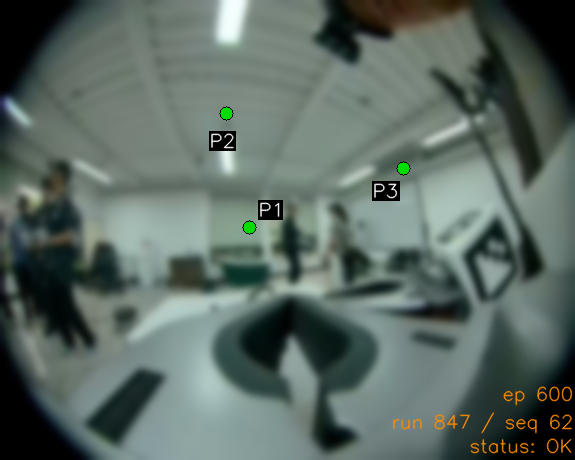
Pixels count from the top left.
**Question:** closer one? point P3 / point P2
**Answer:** point P2

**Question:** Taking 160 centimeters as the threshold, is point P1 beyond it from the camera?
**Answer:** yes

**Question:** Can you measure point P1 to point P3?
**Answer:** roughly 445 centimeters

